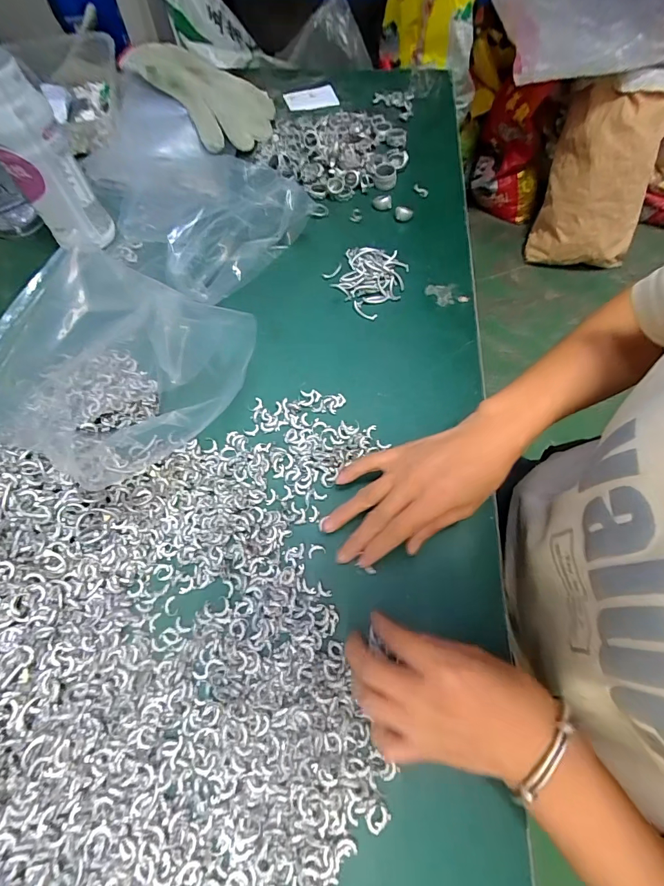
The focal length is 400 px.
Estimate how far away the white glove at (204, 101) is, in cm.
53.4
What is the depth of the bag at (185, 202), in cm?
47.2
